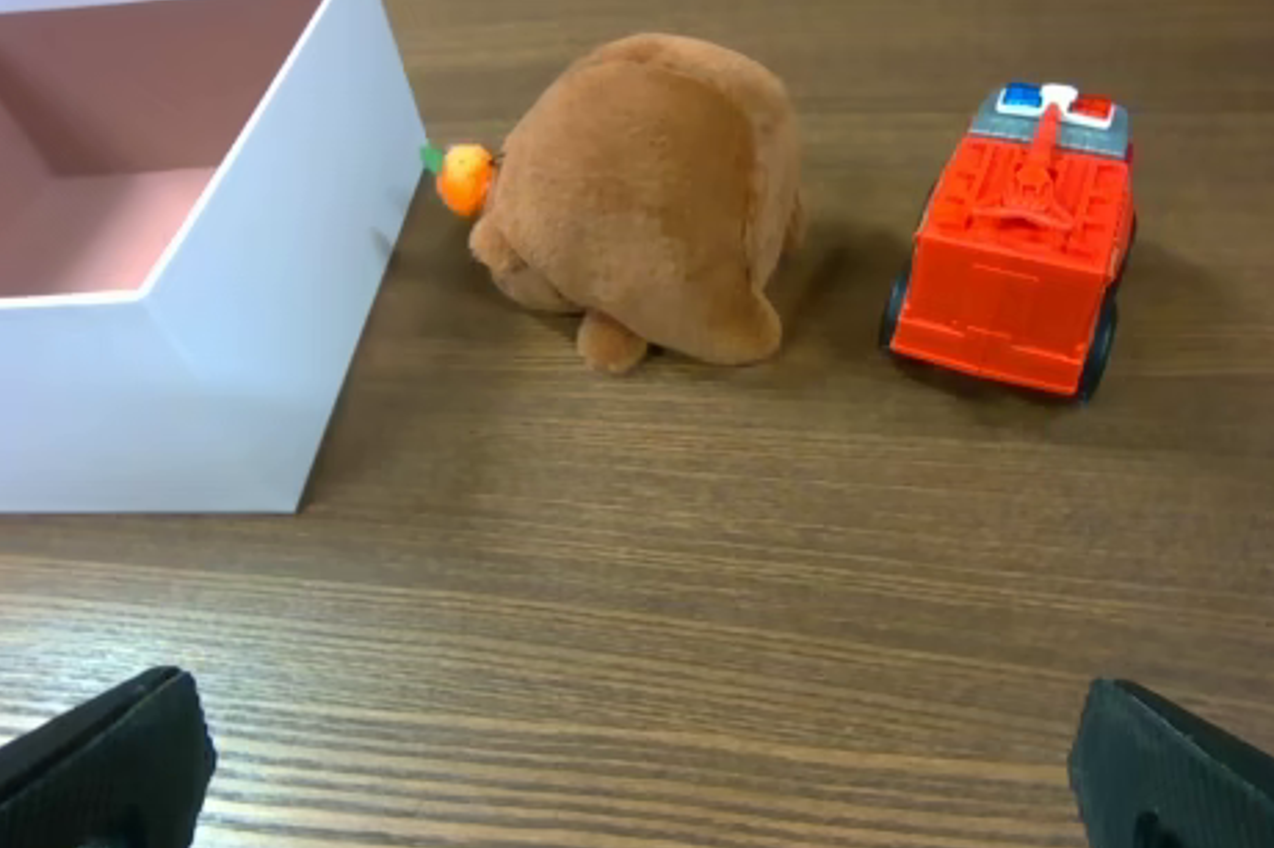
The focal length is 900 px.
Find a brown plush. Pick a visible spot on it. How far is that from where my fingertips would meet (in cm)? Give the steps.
Where the fingertips would meet: at (636, 718), depth: about 9.5 cm
Brown plush: at (637, 227), depth: about 25.5 cm
Ahead = object depth - fingertip depth = 25.5 - 9.5 = 16.0 cm
Right of the fingertips: about 0.0 cm
Down from the fingertips: about -8.1 cm
Distance = sqrt(ahead^2 + right^2 + down^2) = sqrt(16.0^2 + 0.0^2 + (-8.1)^2) = 17.9 cm
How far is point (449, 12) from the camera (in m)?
0.487
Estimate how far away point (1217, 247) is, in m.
0.306
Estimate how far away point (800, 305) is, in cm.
31.1
